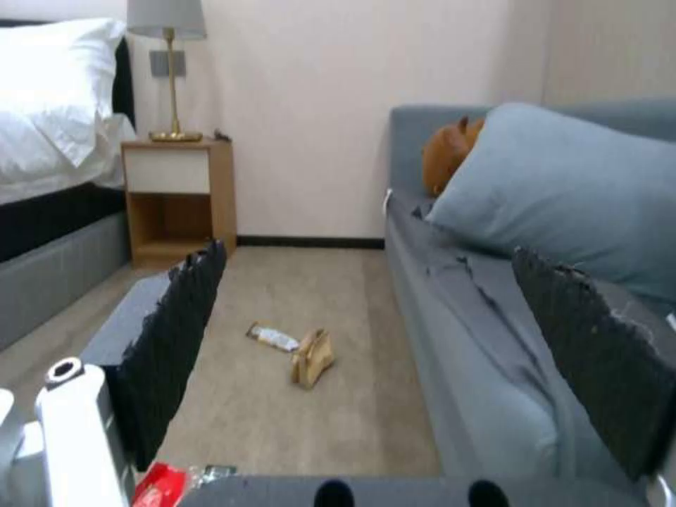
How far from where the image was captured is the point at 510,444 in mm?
398

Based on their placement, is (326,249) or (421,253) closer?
(421,253)

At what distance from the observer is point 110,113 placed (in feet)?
5.12

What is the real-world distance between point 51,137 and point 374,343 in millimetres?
1210

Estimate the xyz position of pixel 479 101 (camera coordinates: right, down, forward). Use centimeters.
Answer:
(71.7, -58.8, 175.1)

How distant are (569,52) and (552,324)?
1865 millimetres

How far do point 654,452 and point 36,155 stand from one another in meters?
1.49

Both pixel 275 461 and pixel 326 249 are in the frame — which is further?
pixel 326 249

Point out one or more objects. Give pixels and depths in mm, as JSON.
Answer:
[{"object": "wrapper", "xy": [273, 339], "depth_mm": 1120}]

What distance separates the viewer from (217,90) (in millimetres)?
1770

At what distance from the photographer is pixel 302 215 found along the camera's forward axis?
188.7 cm

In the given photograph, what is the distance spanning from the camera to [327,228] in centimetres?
190.1

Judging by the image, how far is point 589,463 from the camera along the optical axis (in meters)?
0.36

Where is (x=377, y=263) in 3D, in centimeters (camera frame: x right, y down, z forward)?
(19.5, 3.4, 173.6)

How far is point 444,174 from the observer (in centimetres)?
131.4

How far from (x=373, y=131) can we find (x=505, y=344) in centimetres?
143.9

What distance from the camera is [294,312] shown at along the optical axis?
1.29 metres

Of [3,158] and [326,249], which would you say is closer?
[3,158]
